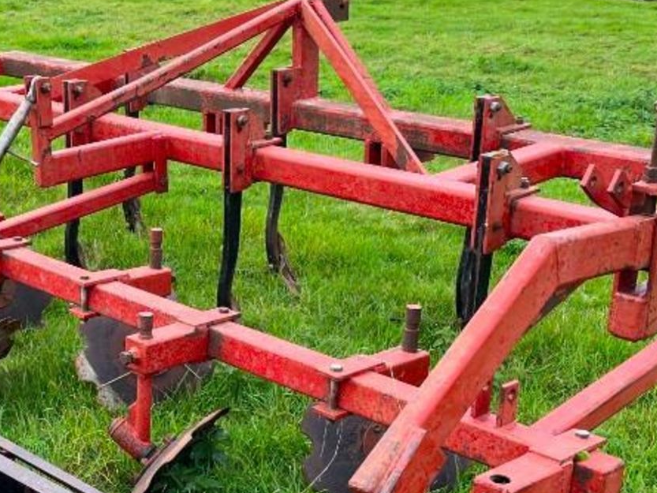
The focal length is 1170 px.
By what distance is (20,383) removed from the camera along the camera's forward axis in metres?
3.98

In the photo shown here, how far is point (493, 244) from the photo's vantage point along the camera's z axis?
3395 mm

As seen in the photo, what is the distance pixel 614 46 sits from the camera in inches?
539

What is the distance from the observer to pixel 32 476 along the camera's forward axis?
2.49m

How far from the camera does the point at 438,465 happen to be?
2296 mm

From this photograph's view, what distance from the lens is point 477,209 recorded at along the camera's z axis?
3.35 meters

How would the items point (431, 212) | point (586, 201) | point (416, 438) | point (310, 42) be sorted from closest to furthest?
point (416, 438) → point (431, 212) → point (310, 42) → point (586, 201)

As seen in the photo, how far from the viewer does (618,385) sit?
291 centimetres

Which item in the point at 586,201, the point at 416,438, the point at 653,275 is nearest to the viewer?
the point at 416,438

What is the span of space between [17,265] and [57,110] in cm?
145

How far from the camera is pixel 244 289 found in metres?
5.22

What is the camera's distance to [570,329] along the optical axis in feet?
15.9

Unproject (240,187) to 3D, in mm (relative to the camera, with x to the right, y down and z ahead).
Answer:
(-296, -197, 3970)

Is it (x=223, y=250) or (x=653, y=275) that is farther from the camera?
(x=223, y=250)

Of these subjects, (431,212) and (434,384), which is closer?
(434,384)

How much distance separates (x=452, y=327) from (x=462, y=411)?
253cm

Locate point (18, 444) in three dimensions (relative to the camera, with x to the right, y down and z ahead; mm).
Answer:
(-946, 602, 3477)

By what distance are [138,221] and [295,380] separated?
10.0 feet

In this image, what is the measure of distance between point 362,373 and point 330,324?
75.2 inches

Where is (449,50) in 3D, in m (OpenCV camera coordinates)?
(1.25, -2.05, 12.99)

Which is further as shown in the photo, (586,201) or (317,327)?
(586,201)

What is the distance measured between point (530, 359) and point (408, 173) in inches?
46.6

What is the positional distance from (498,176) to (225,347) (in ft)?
2.87
